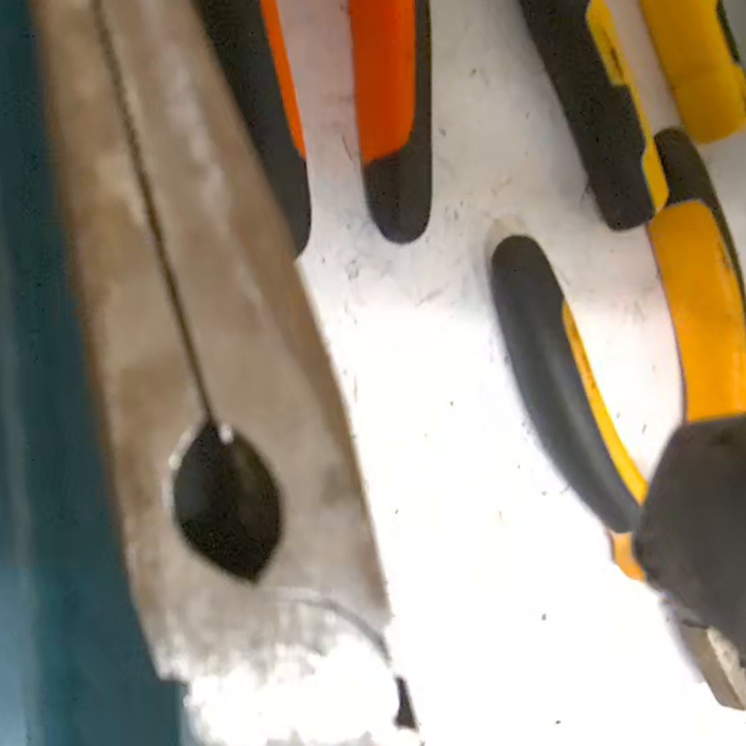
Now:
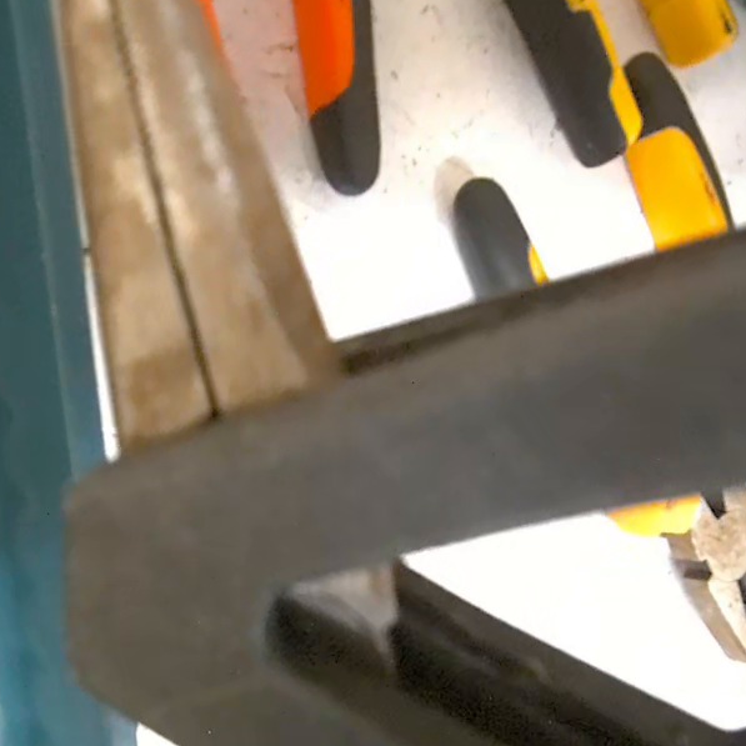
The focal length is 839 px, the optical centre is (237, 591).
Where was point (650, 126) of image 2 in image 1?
[675, 197]
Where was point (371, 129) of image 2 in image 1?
[424, 182]
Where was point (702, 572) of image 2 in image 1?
[698, 623]
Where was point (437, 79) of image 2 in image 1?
[481, 137]
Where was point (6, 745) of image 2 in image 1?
out of view
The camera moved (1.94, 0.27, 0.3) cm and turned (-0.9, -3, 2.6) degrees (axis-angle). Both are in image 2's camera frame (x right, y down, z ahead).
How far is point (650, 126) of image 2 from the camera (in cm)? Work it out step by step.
Match in image 1: (675, 197)
Lens distortion: small, but non-square pixels can throw off triangulation
Depth by eye ~ 21.1 cm
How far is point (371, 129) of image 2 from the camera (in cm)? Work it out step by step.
Match in image 1: (424, 182)
Lens distortion: small, but non-square pixels can throw off triangulation
Depth by eye ~ 18.8 cm
